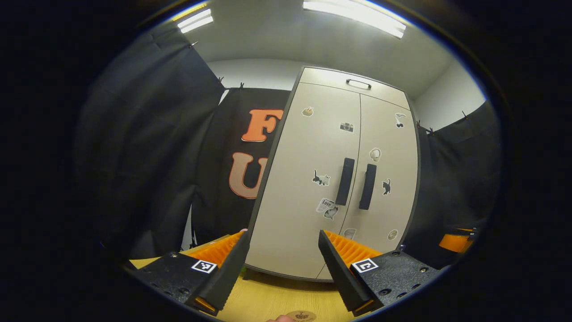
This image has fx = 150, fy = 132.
* **less depth (the spot at pixel x=336, y=264 vs the pale cabinet at x=294, y=152):** spot at pixel x=336, y=264
* **viewer distance to the spot at pixel x=268, y=168 (metres):** 0.420
* **the spot at pixel x=250, y=67 depth (metres):** 1.482
* **larger camera distance the spot at pixel x=219, y=119 or the spot at pixel x=280, y=190:** spot at pixel x=219, y=119
* **depth reading for the spot at pixel x=351, y=196 (metres):** 0.373
